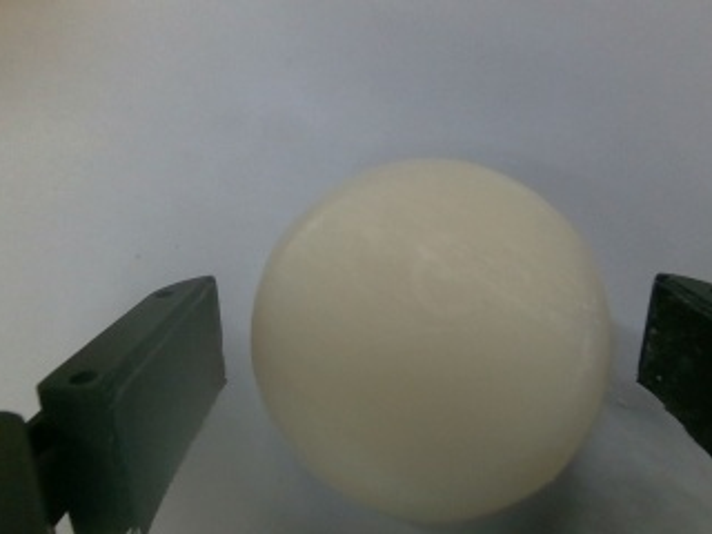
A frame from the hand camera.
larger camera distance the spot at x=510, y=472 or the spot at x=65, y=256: The spot at x=65, y=256.
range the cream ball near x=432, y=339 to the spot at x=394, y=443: 1.9 cm.
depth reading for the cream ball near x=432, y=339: 8.4 cm.
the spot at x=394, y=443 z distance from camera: 8.3 cm.
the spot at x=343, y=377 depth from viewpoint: 8.6 cm.
